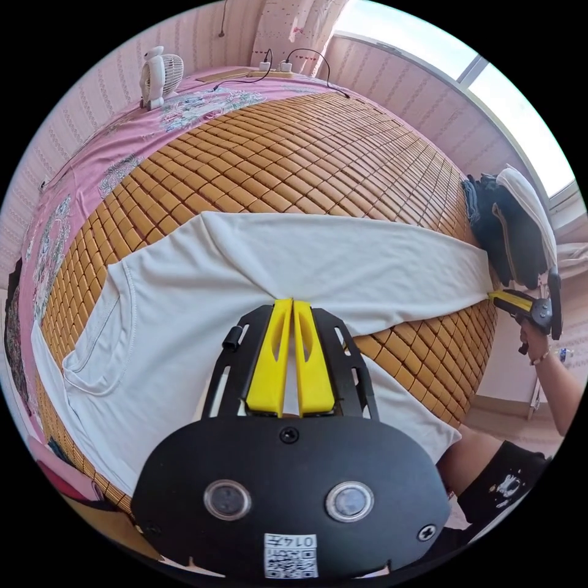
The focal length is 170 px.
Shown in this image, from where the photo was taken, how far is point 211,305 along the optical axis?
0.577 ft

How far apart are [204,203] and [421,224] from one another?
14.61 inches

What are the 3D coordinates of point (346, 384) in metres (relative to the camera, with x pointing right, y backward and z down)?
(0.022, -0.067, 0.036)

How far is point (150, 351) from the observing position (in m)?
0.158

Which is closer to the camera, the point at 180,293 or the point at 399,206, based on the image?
the point at 180,293

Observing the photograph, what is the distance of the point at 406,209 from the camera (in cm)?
25.6

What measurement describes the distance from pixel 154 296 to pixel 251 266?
0.414ft

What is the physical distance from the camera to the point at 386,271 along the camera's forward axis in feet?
0.731

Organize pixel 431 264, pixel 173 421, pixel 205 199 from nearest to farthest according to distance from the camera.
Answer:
pixel 173 421
pixel 205 199
pixel 431 264

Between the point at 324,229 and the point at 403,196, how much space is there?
208 millimetres

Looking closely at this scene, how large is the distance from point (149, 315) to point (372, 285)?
11.20 inches

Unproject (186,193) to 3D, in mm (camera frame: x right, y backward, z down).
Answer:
(-163, -199, -159)

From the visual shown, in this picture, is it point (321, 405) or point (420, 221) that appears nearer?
point (321, 405)

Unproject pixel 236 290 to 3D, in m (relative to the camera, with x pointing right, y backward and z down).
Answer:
(-0.063, -0.180, -0.011)

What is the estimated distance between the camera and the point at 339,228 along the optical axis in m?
0.223

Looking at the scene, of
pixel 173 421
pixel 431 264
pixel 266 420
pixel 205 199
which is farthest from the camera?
pixel 431 264

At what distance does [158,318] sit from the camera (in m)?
0.165

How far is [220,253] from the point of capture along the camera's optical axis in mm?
180

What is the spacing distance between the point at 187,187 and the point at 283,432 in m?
0.313

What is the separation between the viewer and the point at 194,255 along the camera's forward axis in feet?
0.579

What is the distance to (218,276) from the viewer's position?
17.8cm

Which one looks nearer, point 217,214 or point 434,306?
point 217,214

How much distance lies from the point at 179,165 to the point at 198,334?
29.7 centimetres
